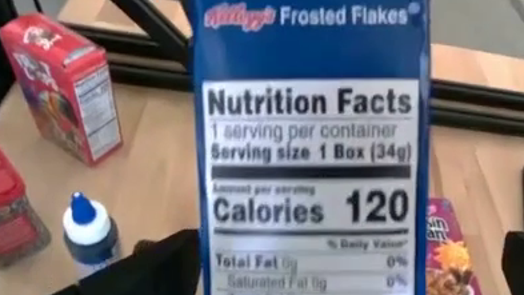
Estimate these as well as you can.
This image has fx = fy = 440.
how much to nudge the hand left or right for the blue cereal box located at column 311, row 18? Left: 11 mm
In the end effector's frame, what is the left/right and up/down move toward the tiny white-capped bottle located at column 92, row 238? Left: 162 mm / down: 85 mm
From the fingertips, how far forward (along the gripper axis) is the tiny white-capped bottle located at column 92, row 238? 161 mm
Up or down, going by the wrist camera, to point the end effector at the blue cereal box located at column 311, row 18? Up
